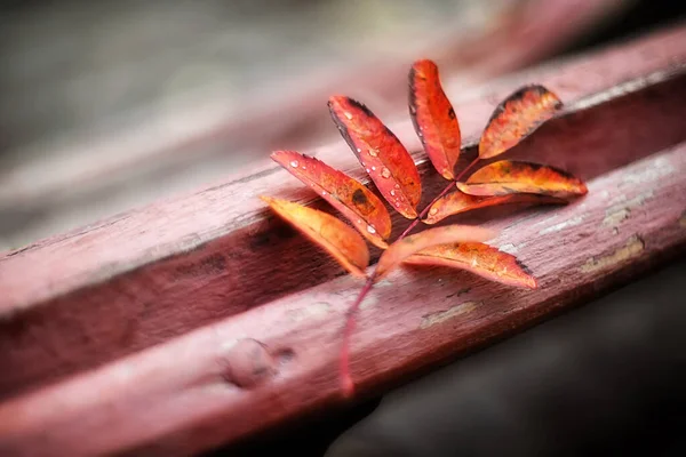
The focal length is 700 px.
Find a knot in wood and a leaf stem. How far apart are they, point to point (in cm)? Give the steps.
Knot in wood: at (249, 363), depth ≈ 19.1 cm
Leaf stem: at (368, 287), depth ≈ 20.3 cm
Offset across the image ≈ 3.8 cm
Depth offset = 20.3 − 19.1 = 1.2 cm
Distance = √(offset across the image² + depth offset²) = √(3.8² + 1.2²) = 4.0 cm
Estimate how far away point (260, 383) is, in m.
0.190
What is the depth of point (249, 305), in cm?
21.1
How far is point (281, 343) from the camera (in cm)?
19.6
